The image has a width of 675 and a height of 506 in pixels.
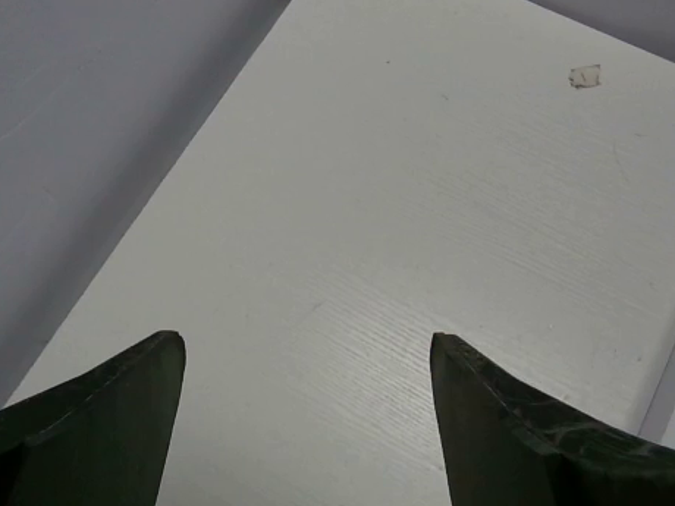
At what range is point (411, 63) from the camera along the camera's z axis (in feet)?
1.703

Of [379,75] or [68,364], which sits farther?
[379,75]

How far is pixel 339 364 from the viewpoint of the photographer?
16.96 inches

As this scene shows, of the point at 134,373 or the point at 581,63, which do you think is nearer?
the point at 134,373

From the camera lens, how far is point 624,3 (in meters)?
0.502

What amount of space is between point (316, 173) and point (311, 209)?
0.105 ft

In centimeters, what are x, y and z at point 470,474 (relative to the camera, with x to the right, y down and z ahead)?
(2.5, 4.2, 10.7)

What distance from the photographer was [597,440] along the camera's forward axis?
3.09 inches

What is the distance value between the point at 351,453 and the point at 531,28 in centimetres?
40.1

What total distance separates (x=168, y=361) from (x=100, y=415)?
0.133ft

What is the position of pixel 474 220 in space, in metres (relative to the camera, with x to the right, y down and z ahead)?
(0.110, -0.026, 0.468)

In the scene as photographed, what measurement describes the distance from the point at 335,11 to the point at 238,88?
0.118m

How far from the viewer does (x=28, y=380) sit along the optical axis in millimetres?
429

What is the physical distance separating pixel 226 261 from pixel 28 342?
16.7 cm

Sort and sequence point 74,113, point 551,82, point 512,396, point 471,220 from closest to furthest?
point 512,396 → point 74,113 → point 471,220 → point 551,82

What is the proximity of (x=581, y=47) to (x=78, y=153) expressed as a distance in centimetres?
43.3

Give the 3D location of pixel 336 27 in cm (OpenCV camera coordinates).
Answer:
(-0.1, -20.6, 53.4)

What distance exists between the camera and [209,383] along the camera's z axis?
42.7 cm

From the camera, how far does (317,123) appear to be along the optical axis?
0.501m

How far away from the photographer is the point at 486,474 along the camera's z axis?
0.097 metres

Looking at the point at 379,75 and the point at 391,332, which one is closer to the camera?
the point at 391,332

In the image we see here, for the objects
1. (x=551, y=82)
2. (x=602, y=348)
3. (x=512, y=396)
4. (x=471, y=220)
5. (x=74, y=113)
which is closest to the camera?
(x=512, y=396)

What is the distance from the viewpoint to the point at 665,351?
1.411 feet
